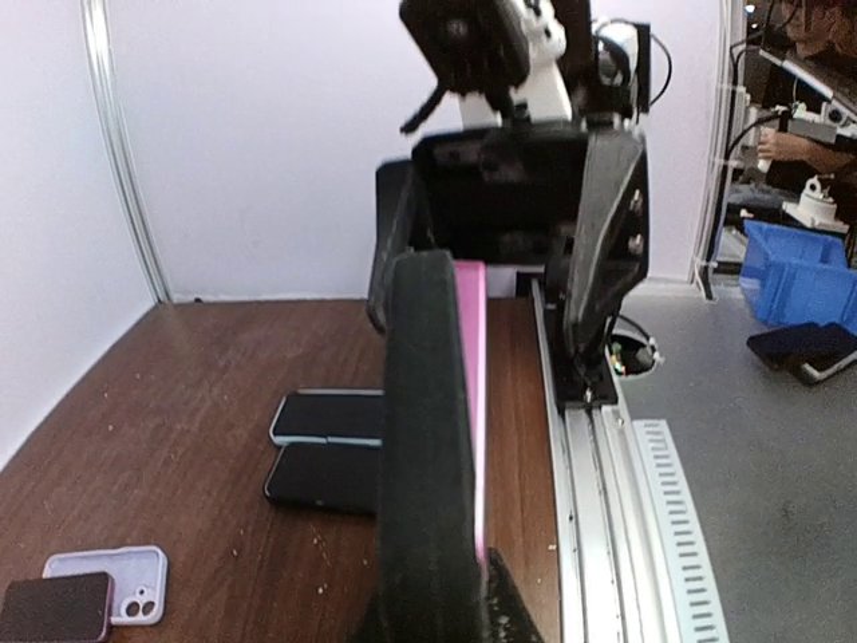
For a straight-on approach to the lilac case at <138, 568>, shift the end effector two hundred seventy-five millimetres to the left and two hundred thirty-two millimetres down.
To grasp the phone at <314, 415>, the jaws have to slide left.
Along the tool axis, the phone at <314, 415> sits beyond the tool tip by three hundred twenty-five millimetres.
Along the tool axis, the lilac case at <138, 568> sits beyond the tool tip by one hundred twenty-eight millimetres.
